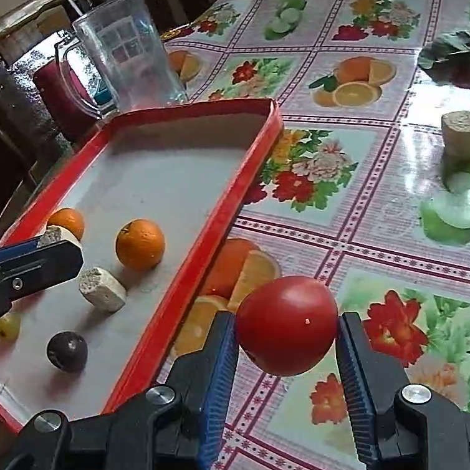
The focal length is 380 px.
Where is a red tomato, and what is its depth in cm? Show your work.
Location: (286, 321)
Opposite edges: (247, 355), (331, 293)
Size in pixels = √((331 - 247)² + (355 - 293)²) = 104 px
Physical size ≈ 3.2 cm
Distance from the camera = focal length × physical size / size in pixels = 380 × 3.2 / 104 = 11.7 cm
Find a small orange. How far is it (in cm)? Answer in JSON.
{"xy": [141, 240], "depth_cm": 23.4}
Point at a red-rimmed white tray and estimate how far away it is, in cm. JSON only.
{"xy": [182, 167], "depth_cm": 32.3}
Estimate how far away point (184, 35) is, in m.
0.483
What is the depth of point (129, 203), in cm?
30.8
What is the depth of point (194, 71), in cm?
45.3
